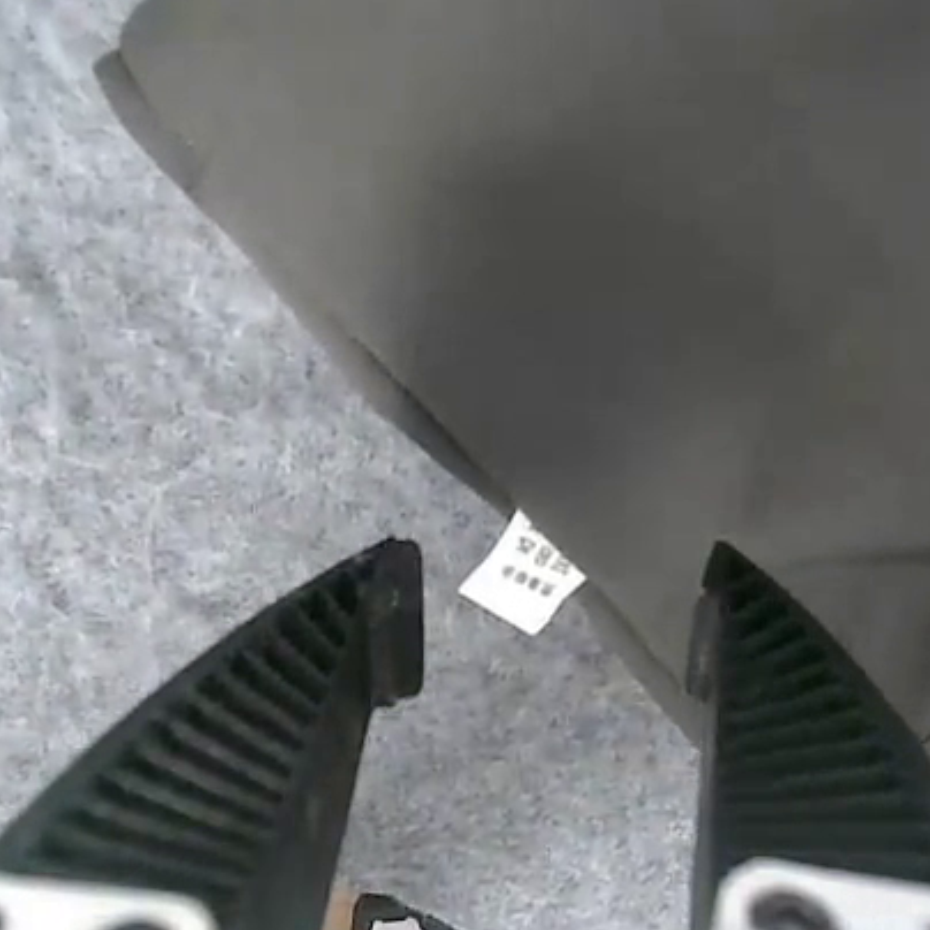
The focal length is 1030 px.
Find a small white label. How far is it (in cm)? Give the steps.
Location: (523, 572)
Endpoints: (497, 616), (551, 544)
Span in pixels = √((551 − 497)² + (616 − 544)²) = 90 px
Actual span ≈ 1.2 cm
Depth = focal length × actual span ÷ span in pixels = 1030 × 1.2 ÷ 90 = 13.7 cm
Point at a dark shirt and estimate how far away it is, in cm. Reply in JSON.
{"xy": [664, 196], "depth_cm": 12.6}
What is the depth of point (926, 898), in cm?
7.9
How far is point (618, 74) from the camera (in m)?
0.122
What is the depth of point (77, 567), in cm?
20.8
